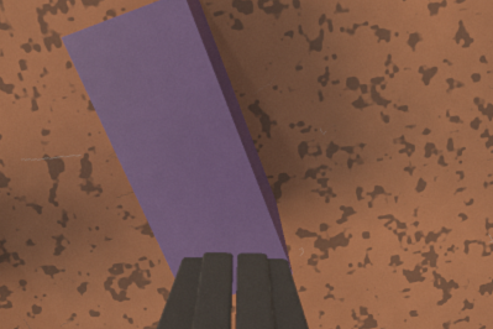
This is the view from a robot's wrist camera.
Among the block and pixel [6, 119], the end effector's fingertips are closer to the block.
